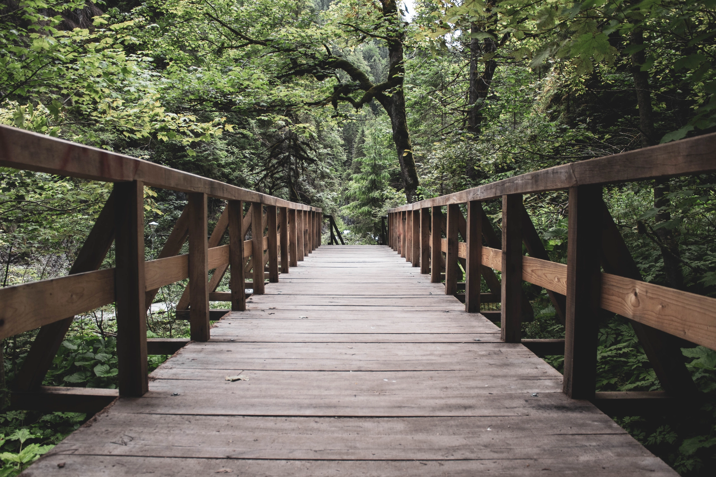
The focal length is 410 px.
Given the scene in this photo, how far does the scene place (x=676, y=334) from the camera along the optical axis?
1290 millimetres

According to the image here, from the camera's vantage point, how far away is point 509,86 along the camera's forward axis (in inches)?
338

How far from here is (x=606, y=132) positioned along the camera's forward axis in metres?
6.87

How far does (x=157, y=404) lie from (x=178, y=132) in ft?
18.9

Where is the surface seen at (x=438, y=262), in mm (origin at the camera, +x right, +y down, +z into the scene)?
(936, 280, 4781)

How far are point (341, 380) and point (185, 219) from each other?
152 cm

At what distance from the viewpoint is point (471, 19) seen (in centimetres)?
256

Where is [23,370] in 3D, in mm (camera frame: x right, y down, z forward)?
(-1448, 571, 1779)

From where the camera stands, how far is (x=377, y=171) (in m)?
19.6

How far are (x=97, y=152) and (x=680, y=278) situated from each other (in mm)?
3767

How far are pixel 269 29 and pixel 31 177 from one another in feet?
32.4

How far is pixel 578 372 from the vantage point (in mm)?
1755

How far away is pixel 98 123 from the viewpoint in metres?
5.51

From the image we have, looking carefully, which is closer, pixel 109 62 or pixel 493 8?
pixel 493 8

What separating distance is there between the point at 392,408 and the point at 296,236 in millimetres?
5349

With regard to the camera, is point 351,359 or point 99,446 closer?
point 99,446

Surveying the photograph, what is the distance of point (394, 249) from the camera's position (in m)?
10.3

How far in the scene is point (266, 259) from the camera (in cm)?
811

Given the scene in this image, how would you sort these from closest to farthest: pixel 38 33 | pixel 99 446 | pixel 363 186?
pixel 99 446 → pixel 38 33 → pixel 363 186

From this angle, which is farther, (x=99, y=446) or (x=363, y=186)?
(x=363, y=186)

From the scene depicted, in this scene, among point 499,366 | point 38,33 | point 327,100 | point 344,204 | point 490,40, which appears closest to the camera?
point 499,366

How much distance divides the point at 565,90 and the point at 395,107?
15.4 feet

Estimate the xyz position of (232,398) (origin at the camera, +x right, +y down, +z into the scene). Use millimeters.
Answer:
(-555, 705, 1808)
